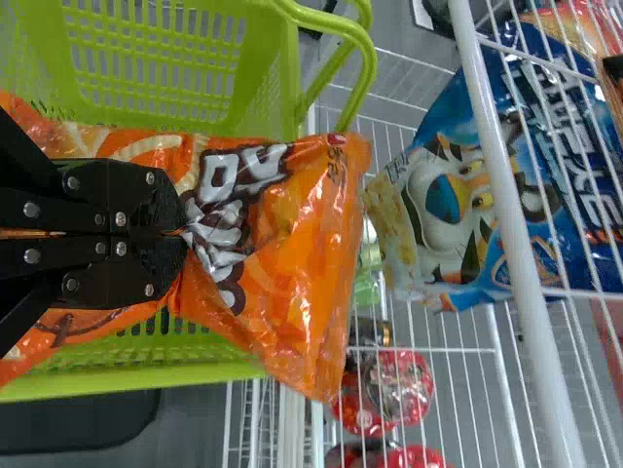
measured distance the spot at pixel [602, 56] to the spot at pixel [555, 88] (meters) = 0.05
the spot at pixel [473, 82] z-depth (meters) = 0.22
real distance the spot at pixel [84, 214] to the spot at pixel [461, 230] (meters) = 0.34
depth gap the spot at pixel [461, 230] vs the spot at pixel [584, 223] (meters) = 0.07
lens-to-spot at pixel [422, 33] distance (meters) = 1.91
